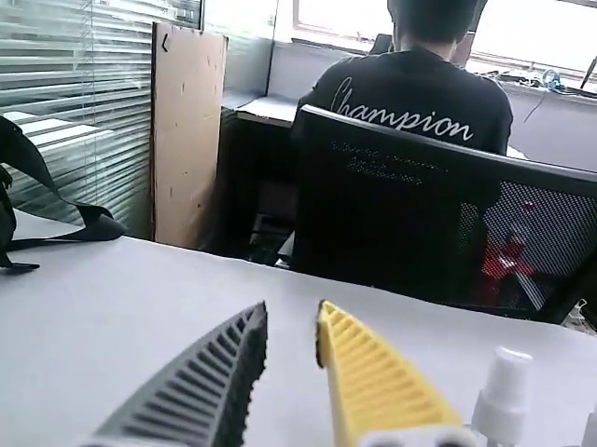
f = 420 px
In terms of distance from the camera, does the point at (7,419) exceed the point at (573,101)? Return a boolean.
False
In terms of distance from the camera, does the point at (565,109) exceed the point at (247,300)? Return a boolean.
True
If you stretched a string from the point at (7,419) straight to the point at (573,101), how long would it be? Reply in plain English.
The direct distance between the point at (7,419) and the point at (573,101) works out to 235 centimetres.
